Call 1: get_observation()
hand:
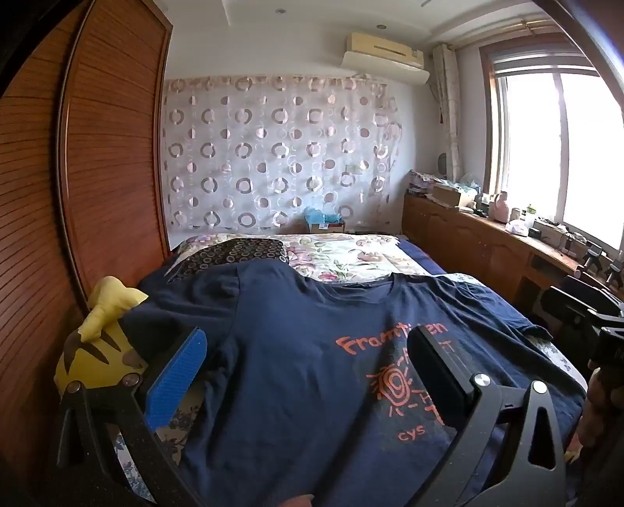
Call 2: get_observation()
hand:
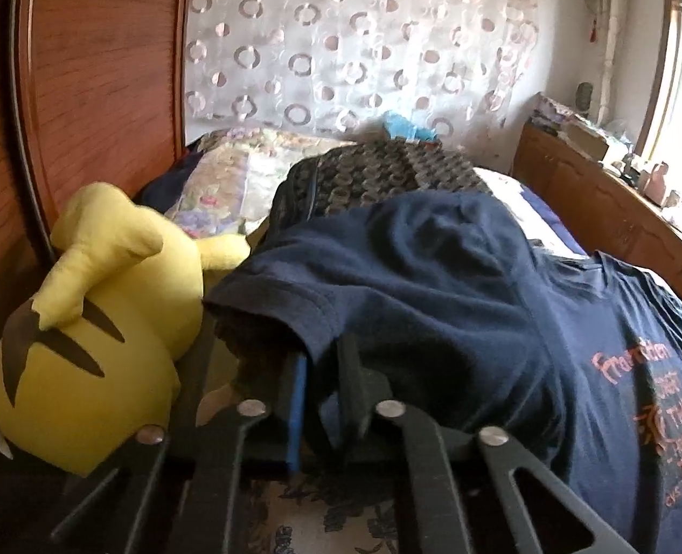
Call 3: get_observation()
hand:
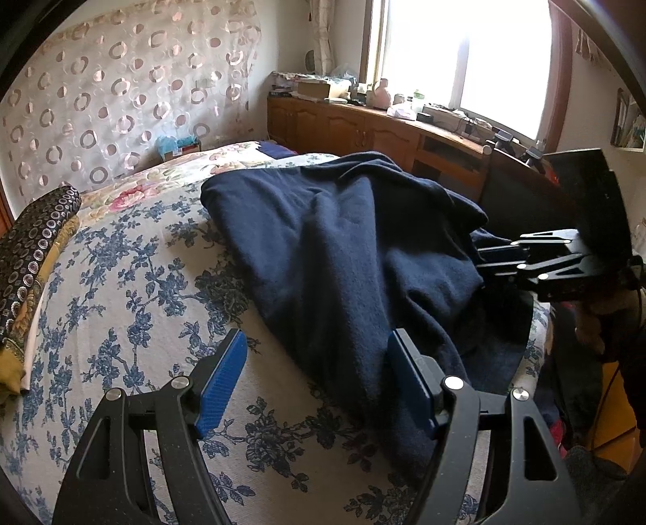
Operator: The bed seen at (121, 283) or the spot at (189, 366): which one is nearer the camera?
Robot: The spot at (189, 366)
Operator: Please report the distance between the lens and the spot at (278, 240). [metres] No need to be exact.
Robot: About 0.2 m
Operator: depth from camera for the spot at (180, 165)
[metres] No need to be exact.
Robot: About 1.1 m
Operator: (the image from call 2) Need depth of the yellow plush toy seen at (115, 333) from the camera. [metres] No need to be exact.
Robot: About 0.3 m
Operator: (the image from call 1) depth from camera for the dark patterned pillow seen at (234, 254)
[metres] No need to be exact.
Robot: About 0.4 m
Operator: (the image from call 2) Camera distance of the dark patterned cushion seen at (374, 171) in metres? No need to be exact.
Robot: About 0.3 m
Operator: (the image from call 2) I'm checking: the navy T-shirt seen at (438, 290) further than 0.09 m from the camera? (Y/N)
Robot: Y
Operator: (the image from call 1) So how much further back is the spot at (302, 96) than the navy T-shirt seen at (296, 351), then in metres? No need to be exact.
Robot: About 1.4 m
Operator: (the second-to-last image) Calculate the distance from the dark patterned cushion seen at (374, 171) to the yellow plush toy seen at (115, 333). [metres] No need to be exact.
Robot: About 0.3 m
